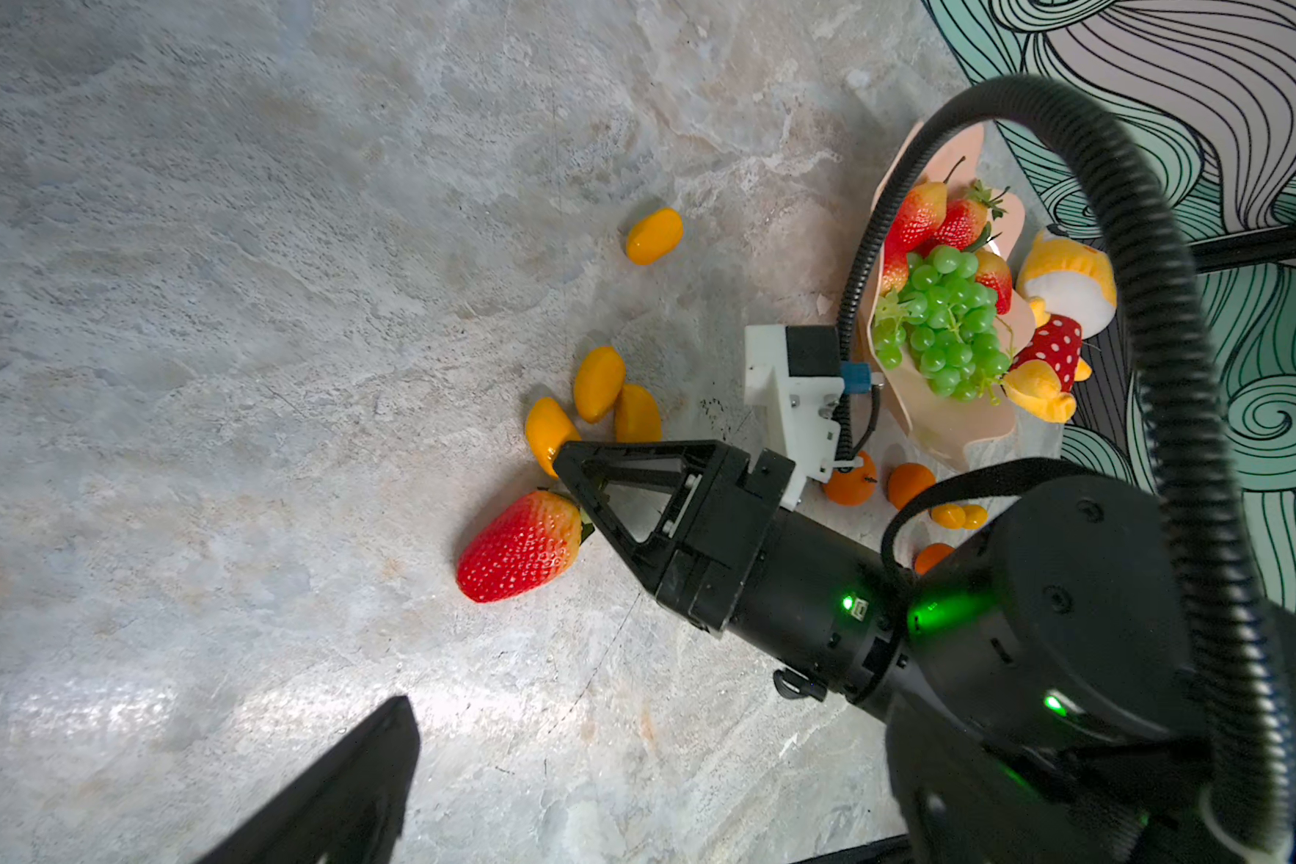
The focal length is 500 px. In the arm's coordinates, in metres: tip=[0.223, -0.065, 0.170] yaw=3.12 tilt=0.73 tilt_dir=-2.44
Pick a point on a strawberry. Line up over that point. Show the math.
Strawberry: pixel (525, 547)
Where the gripper would land: (448, 552)
Gap right in the image ≈ 0.027 m
Gap up in the image ≈ 0.004 m
Image right, in the arm's axes = (cos(yaw), sin(yaw)) = (cos(3.12), sin(3.12)) = (-1.000, 0.022)
Image up, in the arm's axes = (-sin(yaw), cos(yaw)) = (-0.022, -1.000)
Move = gap right · image right + gap up · image up = 0.027 · (-1.000, 0.022) + 0.004 · (-0.022, -1.000) = (-0.027, -0.003) m
Target = tip + move = (0.223, -0.065) + (-0.027, -0.003) = (0.196, -0.068) m
Length of the move = √((-0.027)² + (-0.003)²) = 0.027 m
Lined up already (within 0.02 m)? 0.027 ≥ 0.02, so no
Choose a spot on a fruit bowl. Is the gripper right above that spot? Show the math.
Fruit bowl: pixel (945, 425)
Where the gripper would land: (448, 552)
Gap right in the image ≈ 0.396 m
Gap up in the image ≈ 0.056 m
Image right, in the arm's axes = (cos(yaw), sin(yaw)) = (cos(3.12), sin(3.12)) = (-1.000, 0.022)
Image up, in the arm's axes = (-sin(yaw), cos(yaw)) = (-0.022, -1.000)
Move = gap right · image right + gap up · image up = 0.396 · (-1.000, 0.022) + 0.056 · (-0.022, -1.000) = (-0.397, -0.047) m
Target = tip + move = (0.223, -0.065) + (-0.397, -0.047) = (-0.174, -0.112) m
Length of the move = √((-0.397)² + (-0.047)²) = 0.400 m
Lined up (within 0.02 m)? 0.400 ≥ 0.02, so no
